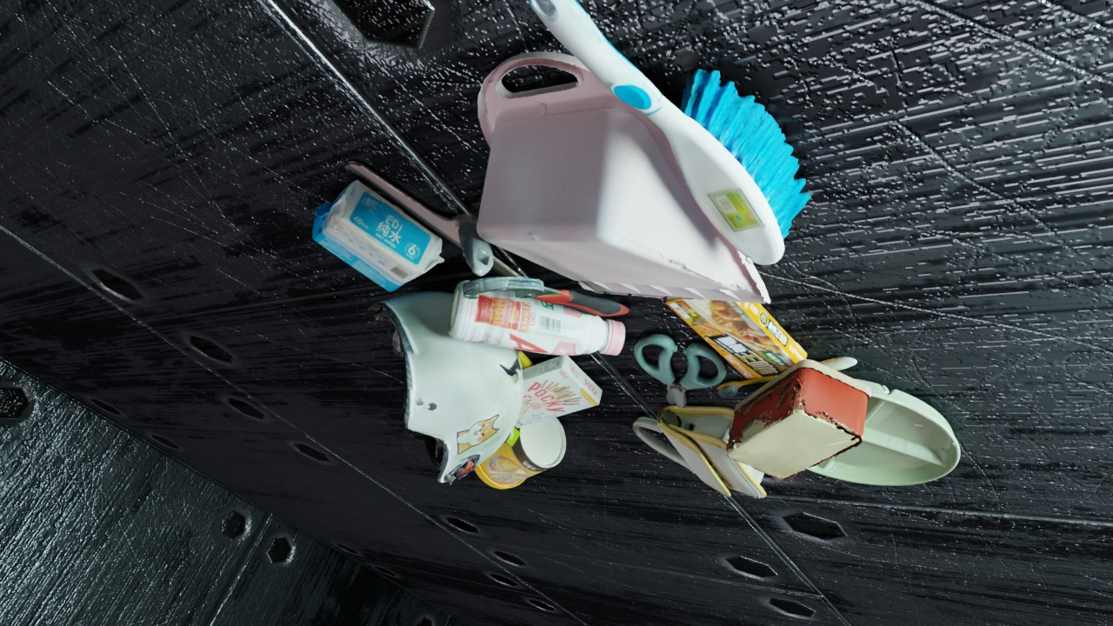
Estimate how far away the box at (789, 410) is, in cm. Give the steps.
Endpoints: (728, 454), (867, 387)
Physical size: about 16.8 cm
Apparent size = sqrt((867 - 728)^2 + (454 - 387)^2) = 154 px
Focal length: about 800 px
Depth = focal length * physical size / apparent size = 800 * 16.8 / 154 = 87.3 cm
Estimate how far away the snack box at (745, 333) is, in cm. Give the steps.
Endpoints: (665, 302), (807, 356)
Physical size: about 16.0 cm
Apparent size = sqrt((807 - 665)^2 + (356 - 302)^2) = 152 px
Depth = focal length * physical size / apparent size = 800 * 16.0 / 152 = 84.2 cm
